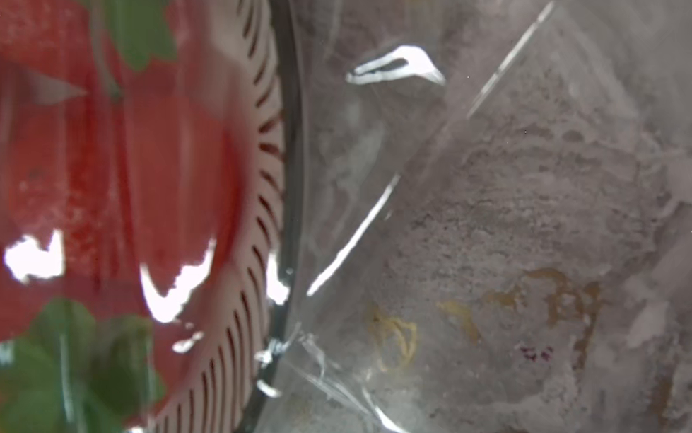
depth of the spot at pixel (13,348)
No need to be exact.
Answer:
Around 10 centimetres.
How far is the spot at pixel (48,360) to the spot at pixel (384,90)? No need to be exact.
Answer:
Around 8 centimetres.
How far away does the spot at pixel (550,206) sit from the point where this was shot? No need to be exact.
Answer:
Around 10 centimetres.
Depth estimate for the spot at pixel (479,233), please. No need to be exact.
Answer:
Around 11 centimetres.
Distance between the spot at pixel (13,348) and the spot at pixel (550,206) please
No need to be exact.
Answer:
Around 11 centimetres.
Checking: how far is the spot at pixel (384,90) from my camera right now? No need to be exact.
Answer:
Around 11 centimetres.
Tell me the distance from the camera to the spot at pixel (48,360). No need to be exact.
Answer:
Around 10 centimetres.
